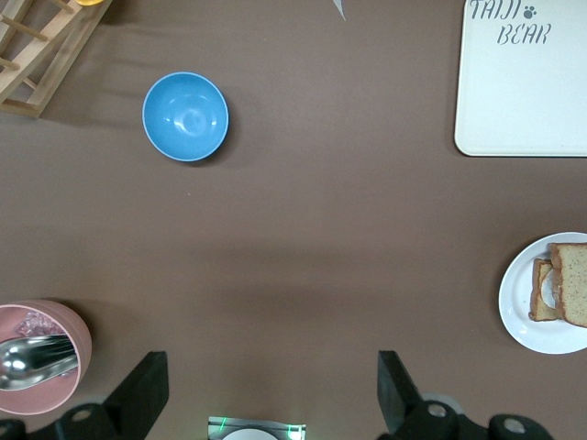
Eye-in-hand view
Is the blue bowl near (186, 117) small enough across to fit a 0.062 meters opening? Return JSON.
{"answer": false}

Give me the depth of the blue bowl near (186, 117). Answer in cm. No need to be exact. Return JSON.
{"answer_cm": 59}

